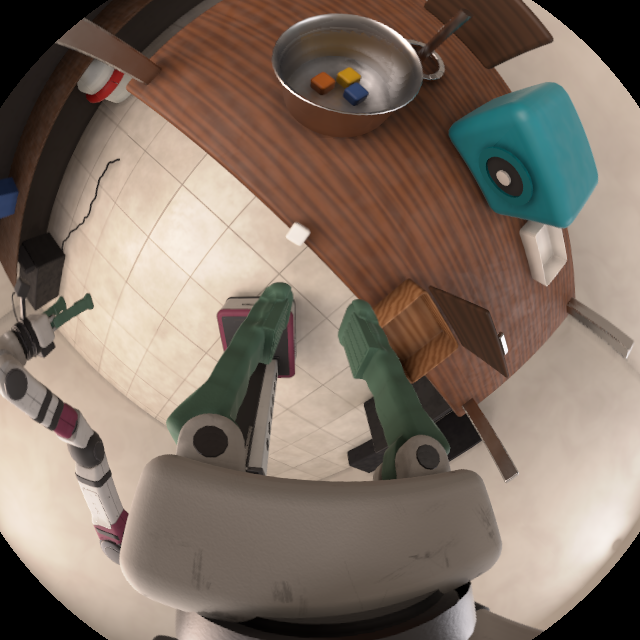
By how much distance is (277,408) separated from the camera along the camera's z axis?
5.615ft

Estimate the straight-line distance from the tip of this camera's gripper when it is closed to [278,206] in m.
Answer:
0.316

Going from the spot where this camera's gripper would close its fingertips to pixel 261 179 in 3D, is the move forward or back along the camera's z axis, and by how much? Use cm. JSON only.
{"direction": "forward", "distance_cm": 21.0}

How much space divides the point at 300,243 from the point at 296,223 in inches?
1.38

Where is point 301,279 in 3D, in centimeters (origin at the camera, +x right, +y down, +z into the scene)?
(-10.1, -22.0, 124.3)

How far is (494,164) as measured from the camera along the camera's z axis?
0.243 meters

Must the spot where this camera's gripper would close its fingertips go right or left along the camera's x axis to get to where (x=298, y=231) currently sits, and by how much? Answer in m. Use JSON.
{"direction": "left", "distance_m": 0.034}

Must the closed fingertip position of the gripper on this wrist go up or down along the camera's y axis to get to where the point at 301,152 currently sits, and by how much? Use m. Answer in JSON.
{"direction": "up", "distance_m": 0.287}

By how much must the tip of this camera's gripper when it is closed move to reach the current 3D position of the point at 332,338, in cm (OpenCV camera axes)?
(7.9, 11.9, 129.5)

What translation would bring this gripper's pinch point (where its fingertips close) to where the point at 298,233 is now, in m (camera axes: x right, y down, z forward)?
(-0.034, -0.141, 0.231)

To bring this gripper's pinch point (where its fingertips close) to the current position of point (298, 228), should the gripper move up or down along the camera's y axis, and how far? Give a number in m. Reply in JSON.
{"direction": "up", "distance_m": 0.148}

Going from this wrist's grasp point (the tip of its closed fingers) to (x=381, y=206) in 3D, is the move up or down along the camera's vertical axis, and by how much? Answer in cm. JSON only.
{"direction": "up", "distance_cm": 20.5}

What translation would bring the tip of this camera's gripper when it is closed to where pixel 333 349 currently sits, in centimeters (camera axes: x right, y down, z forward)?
(8.8, 19.3, 133.4)

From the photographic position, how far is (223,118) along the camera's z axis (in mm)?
280

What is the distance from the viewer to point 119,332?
1319 millimetres

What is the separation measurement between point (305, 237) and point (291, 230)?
27 millimetres

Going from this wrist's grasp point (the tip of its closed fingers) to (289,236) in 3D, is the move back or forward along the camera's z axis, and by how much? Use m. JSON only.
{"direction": "forward", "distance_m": 0.233}

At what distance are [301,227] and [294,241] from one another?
27mm

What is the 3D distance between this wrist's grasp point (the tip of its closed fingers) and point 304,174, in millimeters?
328

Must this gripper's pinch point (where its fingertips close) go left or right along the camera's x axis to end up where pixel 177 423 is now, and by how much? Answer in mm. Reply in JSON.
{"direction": "left", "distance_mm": 38}
